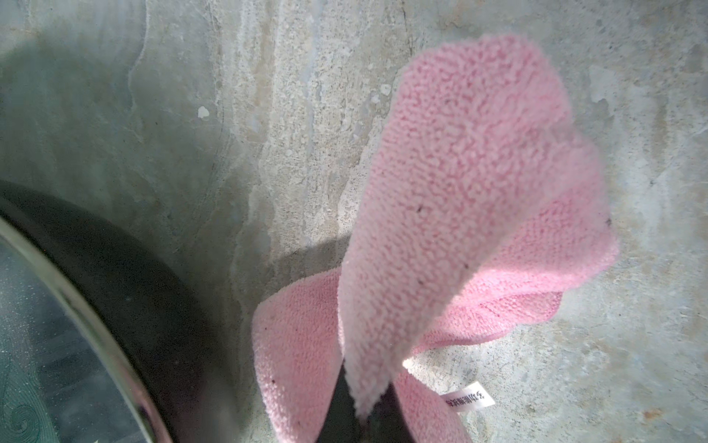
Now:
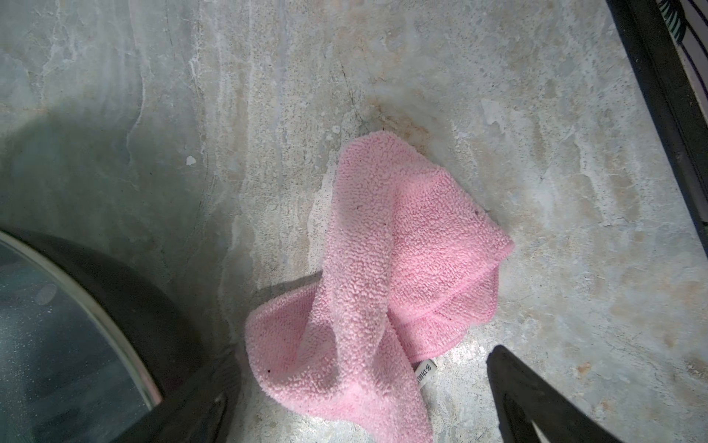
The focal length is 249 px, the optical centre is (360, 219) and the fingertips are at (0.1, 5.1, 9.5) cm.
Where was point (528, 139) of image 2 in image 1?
[645, 128]
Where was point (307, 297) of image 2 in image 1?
[325, 286]
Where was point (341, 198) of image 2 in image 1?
[393, 183]
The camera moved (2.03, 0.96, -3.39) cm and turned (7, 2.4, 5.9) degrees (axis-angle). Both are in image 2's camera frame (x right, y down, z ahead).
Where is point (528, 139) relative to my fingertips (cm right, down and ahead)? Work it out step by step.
Same point in image 1: (645, 128)
Lens distortion: small
Corrected for the turn = (645, 128) rotated by (-7, -2.4, -5.9) degrees = (603, 139)
Disparity in x = 603 - 528 = 75 px
Pixels from centre = 603 - 360 = 243 px
Depth = (focal length * move right - pixels from centre * move ahead) / disparity = (249 * 2.03 - 243 * (-3.39)) / 75 = (505.47 - (-823.77)) / 75 = 1329.24 / 75 = 17.7 cm
Right of the camera: about 11.9 cm
Down from the camera: about -5.3 cm
From the fingertips = (right, down, depth) - fingertips = (11.9, -5.3, 17.7) - (0.1, 5.1, 9.5) = (11.8, -10.4, 8.2) cm
Between the fingers? no
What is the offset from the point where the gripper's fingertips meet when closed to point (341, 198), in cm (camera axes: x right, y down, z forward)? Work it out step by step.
Same point in image 1: (393, 183)
Lens distortion: small
Corrected for the turn = (393, 183) rotated by (-7, -2.4, -5.9) degrees = (380, 211)
Disparity in x = 380 - 341 = 39 px
Pixels from centre = 380 - 360 = 20 px
Depth = (focal length * move right - pixels from centre * move ahead) / disparity = (249 * 2.03 - 20 * (-3.39)) / 39 = (505.47 - (-67.8)) / 39 = 573.27 / 39 = 14.7 cm
Right of the camera = (x - centre x) * depth / focal length = (341 - 360) * 14.7 / 249 = -1.1 cm
Down from the camera = (y - centre y) * depth / focal length = (198 - 219) * 14.7 / 249 = -1.2 cm
From the fingertips = (right, down, depth) - fingertips = (-1.1, -1.2, 14.7) - (0.1, 5.1, 9.5) = (-1.2, -6.3, 5.2) cm
Between the fingers? no
